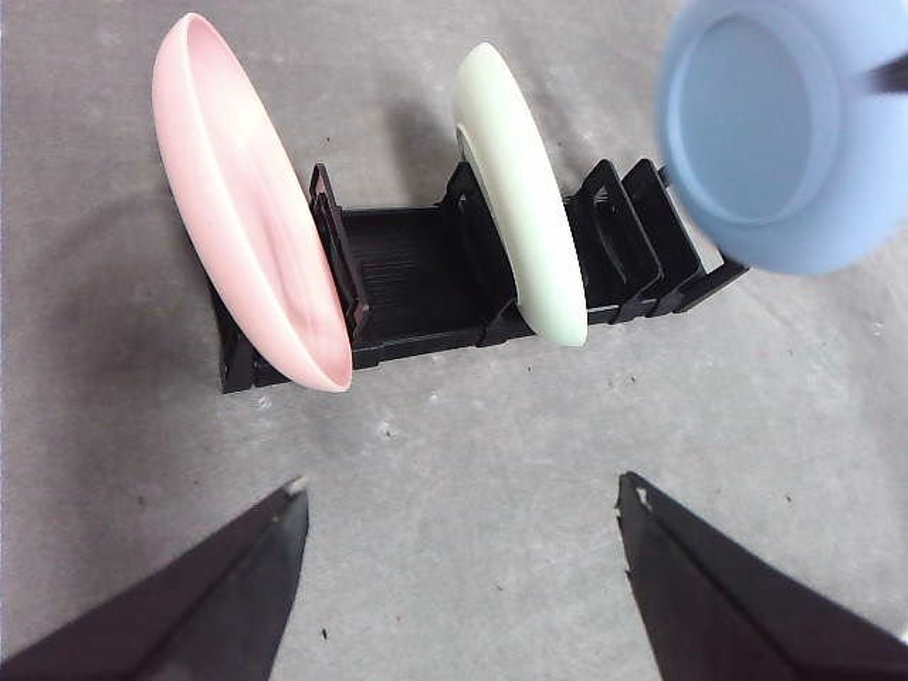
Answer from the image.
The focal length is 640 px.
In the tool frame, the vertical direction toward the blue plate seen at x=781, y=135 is up.
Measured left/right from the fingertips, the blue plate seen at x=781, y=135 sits 179 mm to the right.
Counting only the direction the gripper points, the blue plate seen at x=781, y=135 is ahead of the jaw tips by 281 mm.
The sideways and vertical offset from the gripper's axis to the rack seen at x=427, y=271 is 29 mm to the left and 50 mm down.
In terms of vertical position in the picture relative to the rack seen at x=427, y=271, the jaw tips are further down.
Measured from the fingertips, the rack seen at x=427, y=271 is 375 mm away.
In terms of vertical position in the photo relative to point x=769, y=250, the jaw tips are further down.
